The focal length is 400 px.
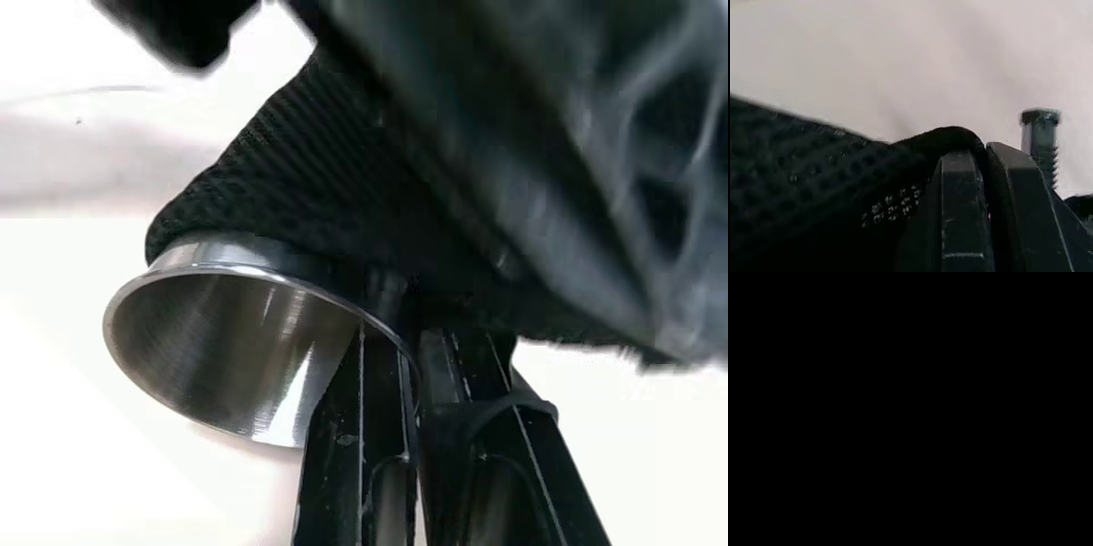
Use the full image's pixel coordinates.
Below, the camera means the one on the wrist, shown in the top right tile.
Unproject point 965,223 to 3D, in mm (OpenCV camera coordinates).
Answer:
(9, 14, 64)

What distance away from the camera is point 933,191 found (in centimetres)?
7.3

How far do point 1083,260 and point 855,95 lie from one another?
0.171 meters

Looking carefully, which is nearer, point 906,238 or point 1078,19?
point 906,238

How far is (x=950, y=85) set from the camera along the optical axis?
26.4 centimetres

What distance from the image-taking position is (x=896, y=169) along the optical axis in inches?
3.86

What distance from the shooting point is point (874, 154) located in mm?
100

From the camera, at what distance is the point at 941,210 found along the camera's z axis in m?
0.067

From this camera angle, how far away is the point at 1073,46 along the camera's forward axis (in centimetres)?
41.8

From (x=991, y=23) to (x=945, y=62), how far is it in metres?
0.089

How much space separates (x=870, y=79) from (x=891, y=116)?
0.081 ft

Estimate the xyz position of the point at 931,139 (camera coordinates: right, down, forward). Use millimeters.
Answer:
(5, 1, 100)

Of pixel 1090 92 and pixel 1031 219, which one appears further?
pixel 1090 92

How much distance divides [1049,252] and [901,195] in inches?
1.75

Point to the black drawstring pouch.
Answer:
(741, 215)

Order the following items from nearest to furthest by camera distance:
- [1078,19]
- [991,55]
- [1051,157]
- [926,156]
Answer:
1. [926,156]
2. [1051,157]
3. [991,55]
4. [1078,19]

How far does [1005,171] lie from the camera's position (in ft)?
0.246

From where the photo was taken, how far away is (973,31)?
310 millimetres
